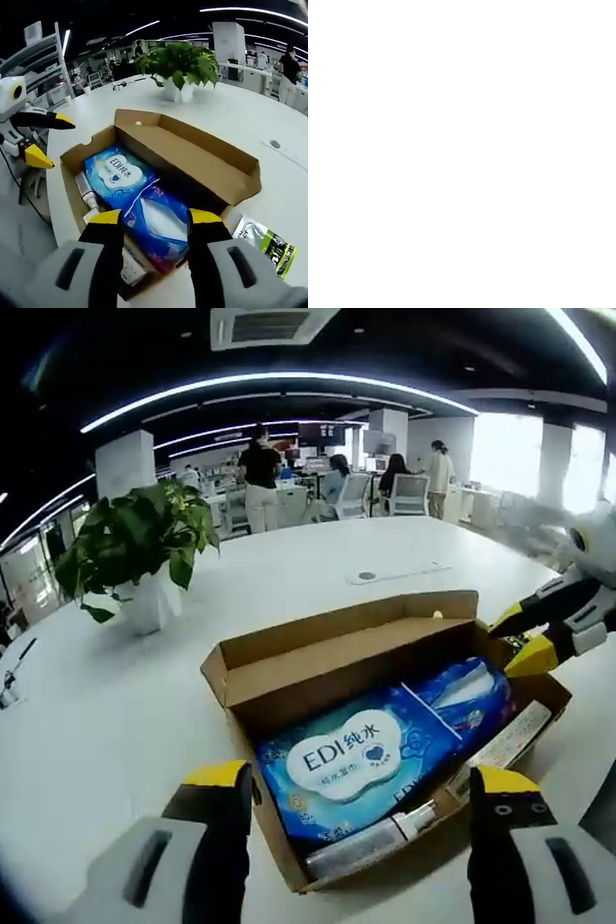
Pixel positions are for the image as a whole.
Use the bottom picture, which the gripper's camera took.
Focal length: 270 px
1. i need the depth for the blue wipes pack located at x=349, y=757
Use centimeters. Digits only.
21.0
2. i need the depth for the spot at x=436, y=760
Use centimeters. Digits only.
19.0
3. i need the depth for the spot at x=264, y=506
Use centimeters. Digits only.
260.2
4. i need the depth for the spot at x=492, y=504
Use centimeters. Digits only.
340.1
